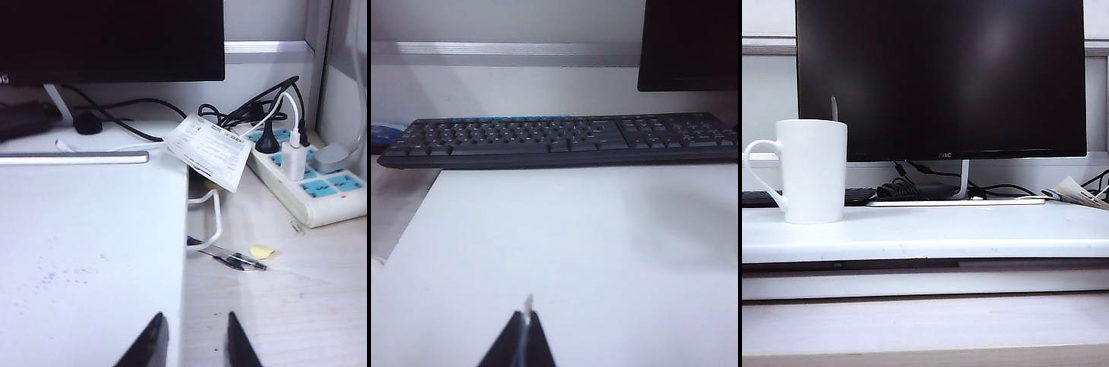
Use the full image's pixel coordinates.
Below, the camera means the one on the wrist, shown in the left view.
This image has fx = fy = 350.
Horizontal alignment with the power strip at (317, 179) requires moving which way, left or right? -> right
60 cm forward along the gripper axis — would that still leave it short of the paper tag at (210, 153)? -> no
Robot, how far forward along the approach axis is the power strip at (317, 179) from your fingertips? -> approx. 32 cm
